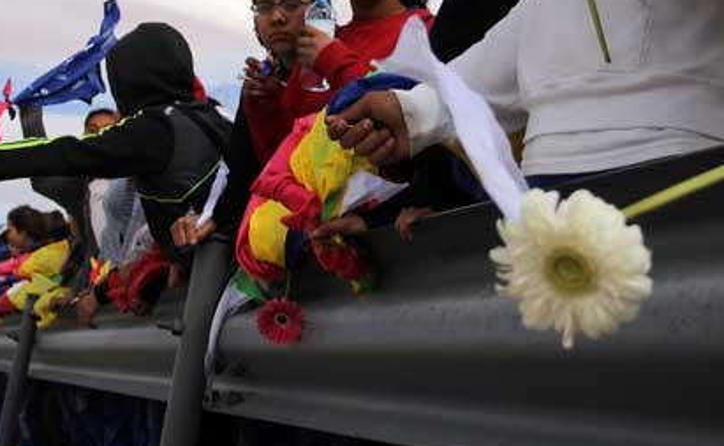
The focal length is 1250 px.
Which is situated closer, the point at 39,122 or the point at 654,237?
the point at 654,237

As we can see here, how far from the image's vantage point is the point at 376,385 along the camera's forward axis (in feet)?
7.59

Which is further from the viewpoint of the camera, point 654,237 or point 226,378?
point 226,378

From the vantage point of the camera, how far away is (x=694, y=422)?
1.46 m

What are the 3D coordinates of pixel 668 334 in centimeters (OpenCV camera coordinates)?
(36, 13, 147)

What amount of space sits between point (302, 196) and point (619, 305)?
1.50 m

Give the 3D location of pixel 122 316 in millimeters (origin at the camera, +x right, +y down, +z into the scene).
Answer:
(-905, 352, 4724)

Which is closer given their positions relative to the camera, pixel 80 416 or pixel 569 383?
pixel 569 383

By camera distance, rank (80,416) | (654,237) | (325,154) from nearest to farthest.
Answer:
(654,237), (325,154), (80,416)

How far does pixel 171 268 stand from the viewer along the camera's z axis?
13.7 feet

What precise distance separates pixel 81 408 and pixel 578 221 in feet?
16.1

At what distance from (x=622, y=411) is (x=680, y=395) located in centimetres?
13

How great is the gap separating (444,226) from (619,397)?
55cm

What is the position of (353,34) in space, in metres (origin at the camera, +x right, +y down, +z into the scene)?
(-0.02, -0.52, 3.44)

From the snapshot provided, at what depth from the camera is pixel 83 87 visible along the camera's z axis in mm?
6377

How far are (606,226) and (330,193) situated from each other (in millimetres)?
1439

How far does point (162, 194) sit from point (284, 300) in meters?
1.60

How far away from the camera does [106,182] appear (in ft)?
18.1

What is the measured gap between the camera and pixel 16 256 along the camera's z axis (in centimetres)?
947

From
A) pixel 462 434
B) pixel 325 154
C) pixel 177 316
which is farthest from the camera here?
pixel 177 316

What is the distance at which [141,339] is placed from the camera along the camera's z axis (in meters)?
4.29

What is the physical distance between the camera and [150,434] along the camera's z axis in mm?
4595

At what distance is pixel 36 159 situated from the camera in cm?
403
